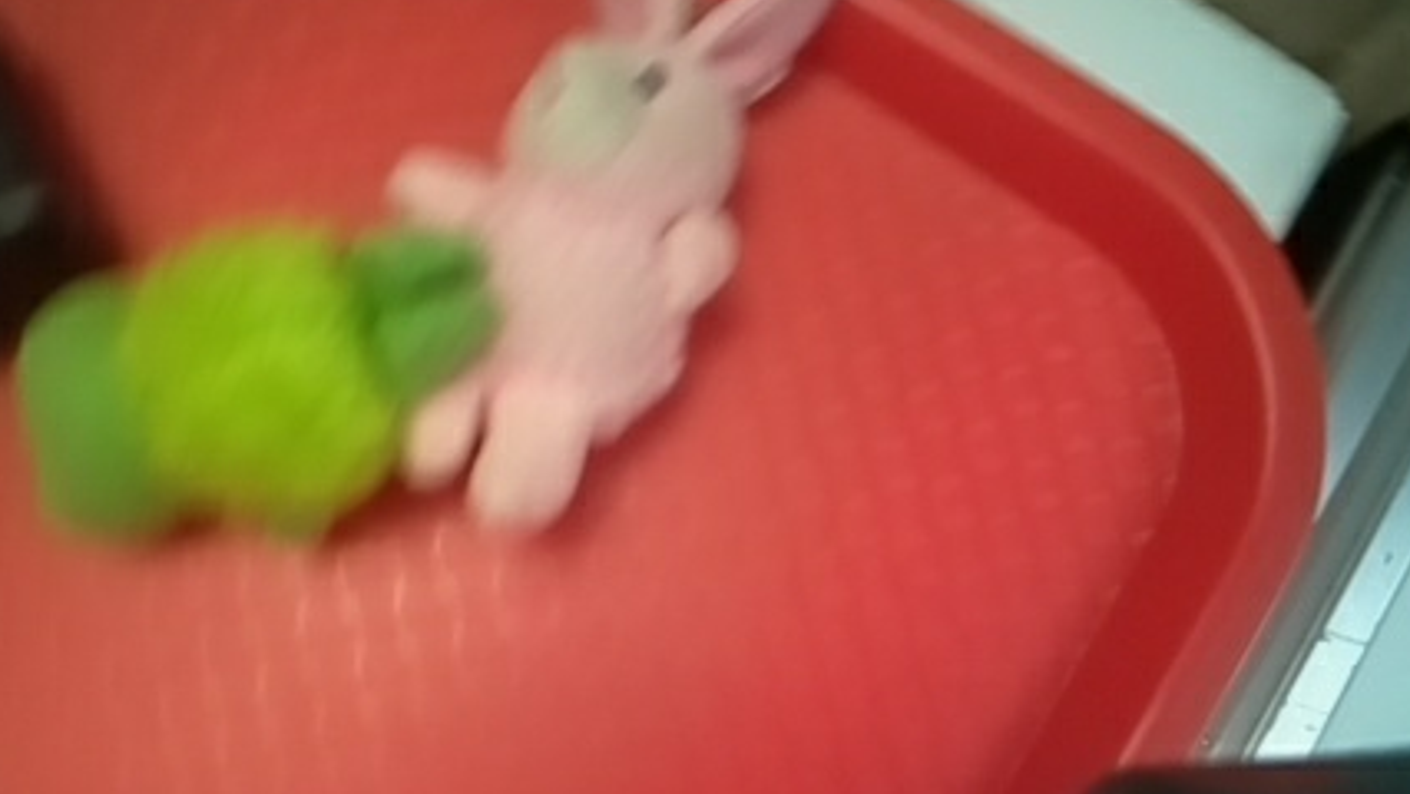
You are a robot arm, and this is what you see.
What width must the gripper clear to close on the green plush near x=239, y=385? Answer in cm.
roughly 4.2 cm
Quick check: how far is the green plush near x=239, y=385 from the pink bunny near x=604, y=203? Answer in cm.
roughly 5.6 cm
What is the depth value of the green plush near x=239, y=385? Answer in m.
roughly 0.143 m
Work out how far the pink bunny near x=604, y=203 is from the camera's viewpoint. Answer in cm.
roughly 15.5 cm
